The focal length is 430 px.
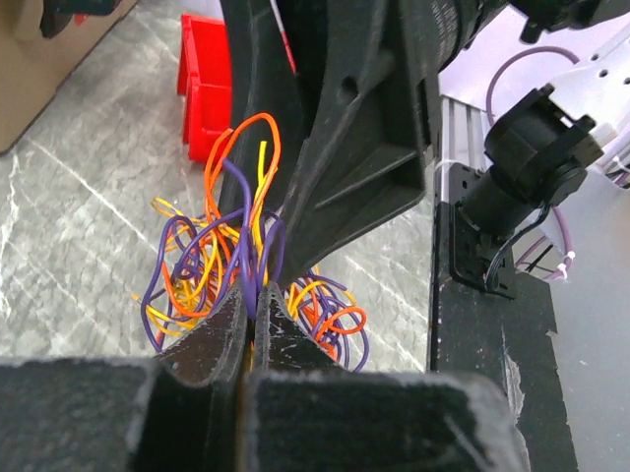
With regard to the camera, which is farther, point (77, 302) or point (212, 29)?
point (212, 29)

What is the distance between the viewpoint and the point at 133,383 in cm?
3.2

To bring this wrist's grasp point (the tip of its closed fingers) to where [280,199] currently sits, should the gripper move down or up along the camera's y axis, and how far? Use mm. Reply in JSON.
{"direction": "up", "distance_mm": 36}

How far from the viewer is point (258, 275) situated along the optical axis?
0.446 ft

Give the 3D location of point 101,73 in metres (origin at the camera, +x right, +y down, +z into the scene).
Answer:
(-0.244, -0.187, 0.464)

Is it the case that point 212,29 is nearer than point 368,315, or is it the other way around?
point 368,315

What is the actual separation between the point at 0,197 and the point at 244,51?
0.269m

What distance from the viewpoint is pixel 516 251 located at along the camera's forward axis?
493mm

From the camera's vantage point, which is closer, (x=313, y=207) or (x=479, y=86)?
(x=313, y=207)

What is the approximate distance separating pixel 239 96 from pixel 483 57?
1.930 ft

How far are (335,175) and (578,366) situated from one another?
0.362 meters

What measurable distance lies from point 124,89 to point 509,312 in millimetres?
465

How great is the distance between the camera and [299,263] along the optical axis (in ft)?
0.558

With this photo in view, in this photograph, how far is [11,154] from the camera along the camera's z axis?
0.349m

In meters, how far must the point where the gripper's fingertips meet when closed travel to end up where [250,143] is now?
0.068

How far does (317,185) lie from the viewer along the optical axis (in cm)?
16.3

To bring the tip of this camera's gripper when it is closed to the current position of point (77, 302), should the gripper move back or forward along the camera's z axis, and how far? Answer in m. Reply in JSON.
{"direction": "forward", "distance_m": 0.139}

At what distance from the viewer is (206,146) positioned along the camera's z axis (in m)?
0.384

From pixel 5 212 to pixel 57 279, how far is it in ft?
0.255

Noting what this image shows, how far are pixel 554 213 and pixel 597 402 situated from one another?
0.261 m

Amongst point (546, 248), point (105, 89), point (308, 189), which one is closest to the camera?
point (308, 189)

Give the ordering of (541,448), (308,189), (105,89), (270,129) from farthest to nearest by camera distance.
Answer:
(105,89), (541,448), (270,129), (308,189)

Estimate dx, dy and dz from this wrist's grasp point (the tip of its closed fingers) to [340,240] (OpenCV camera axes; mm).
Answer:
(30, -17, 33)

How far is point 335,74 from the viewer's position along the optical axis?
0.487 ft

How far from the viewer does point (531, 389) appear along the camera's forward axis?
0.369 metres

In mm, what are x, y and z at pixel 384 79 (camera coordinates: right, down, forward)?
(25, -57, 157)

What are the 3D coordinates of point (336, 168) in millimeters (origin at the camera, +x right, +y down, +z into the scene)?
(8, -26, 168)
